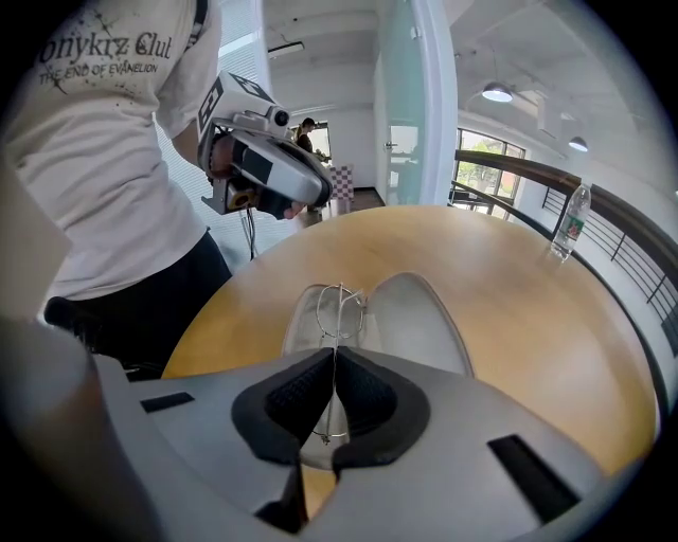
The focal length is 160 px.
what is distance of the spot at (315, 356) to the camera
Tell me briefly.
The scene depth at the spot at (315, 356) is 9.5cm.
Give me the depth of the spot at (422, 379). Tell me briefly.
From the lens, the spot at (422, 379) is about 5.6cm away.
What's the 3D distance the spot at (369, 160) to the spot at (244, 206)? Use a full sentence.
The Euclidean distance from the spot at (369, 160) to the spot at (244, 206) measures 381.8cm.
